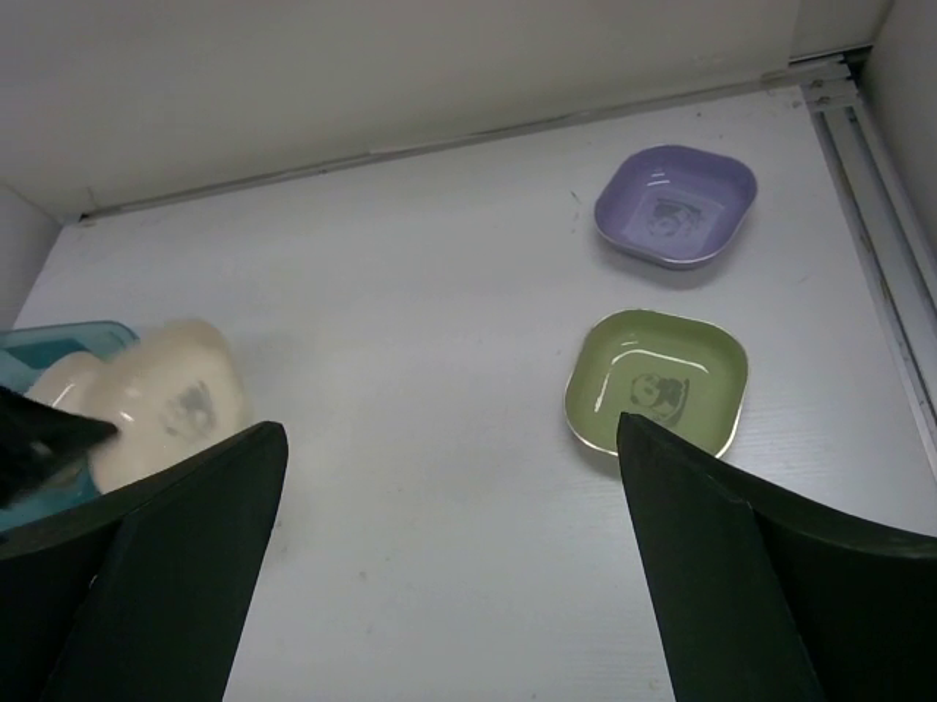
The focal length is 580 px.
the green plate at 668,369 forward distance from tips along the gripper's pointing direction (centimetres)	25
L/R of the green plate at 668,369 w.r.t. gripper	right
